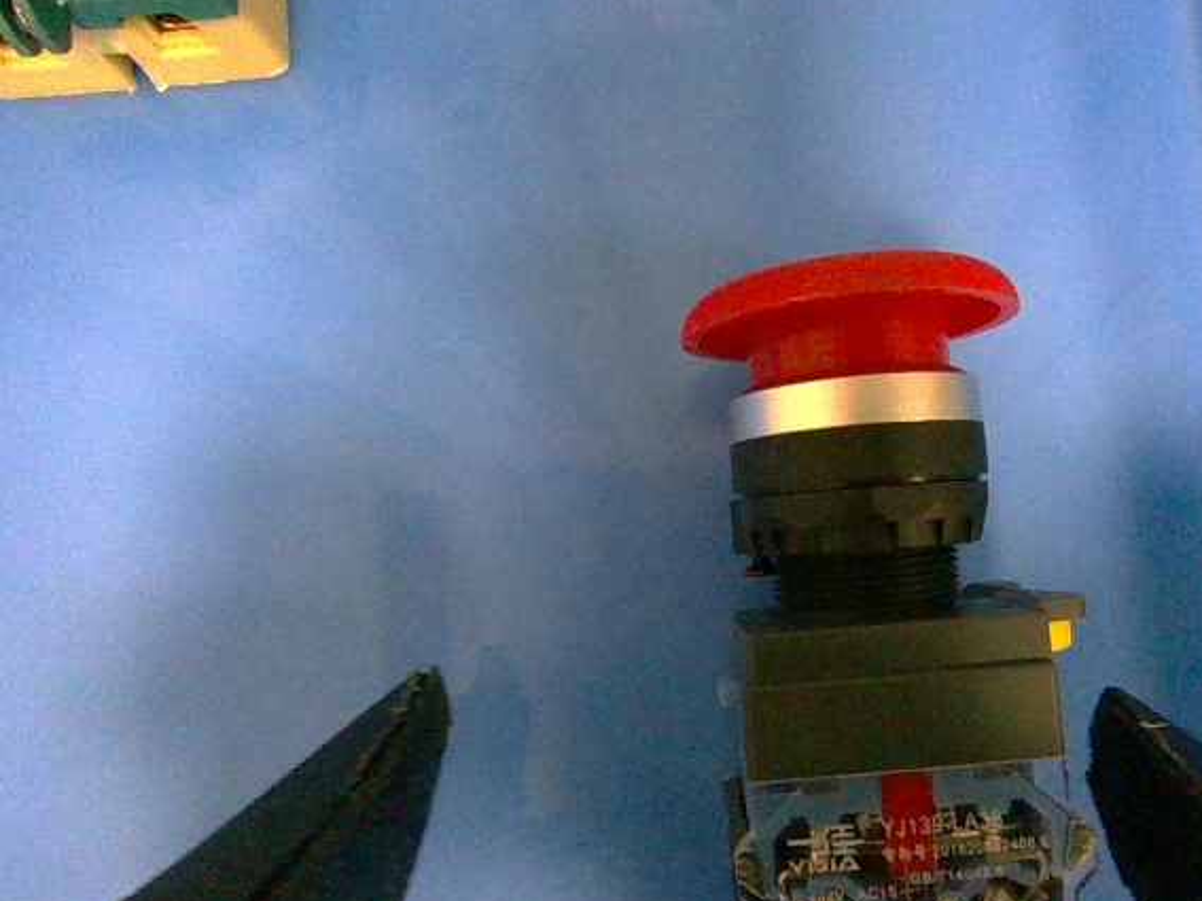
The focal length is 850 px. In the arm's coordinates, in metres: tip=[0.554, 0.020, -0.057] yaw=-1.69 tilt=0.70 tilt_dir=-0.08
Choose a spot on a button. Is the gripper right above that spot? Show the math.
Button: at (870, 620)
Where the gripper would land: (751, 680)
Offset right in the picture ≈ 0.010 m
Offset up in the picture ≈ 0.006 m
Picture right, in the arm's axes = (cos(yaw), sin(yaw)) = (cos(-1.69), sin(-1.69)) = (-0.119, -0.993)
Picture up, in the arm's axes = (-sin(yaw), cos(yaw)) = (0.993, -0.119)
Move = offset right * picture right + offset up * picture up = 0.010 * (-0.119, -0.993) + 0.006 * (0.993, -0.119) = (0.005, -0.011) m
New position = tip + move = (0.554, 0.020) + (0.005, -0.011) = (0.559, 0.009) m
Distance to move = sqrt(0.005^2 + (-0.011)^2) = 0.012 m
Lined up (within 0.02 m)? 0.012 < 0.02, so yes
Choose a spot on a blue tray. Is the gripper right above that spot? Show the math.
Blue tray: at (427, 405)
Where the gripper would land: (751, 680)
Offset right in the picture ≈ -0.045 m
Offset up in the picture ≈ 0.036 m
Picture right, in the arm's axes = (cos(yaw), sin(yaw)) = (cos(-1.69), sin(-1.69)) = (-0.119, -0.993)
Picture up, in the arm's axes = (-sin(yaw), cos(yaw)) = (0.993, -0.119)
Move = offset right * picture right + offset up * picture up = -0.045 * (-0.119, -0.993) + 0.036 * (0.993, -0.119) = (0.041, 0.040) m
New position = tip + move = (0.554, 0.020) + (0.041, 0.040) = (0.595, 0.060) m
Distance to move = sqrt(0.041^2 + 0.040^2) = 0.057 m
Lined up (within 0.02 m)? 0.057 >= 0.02, so no
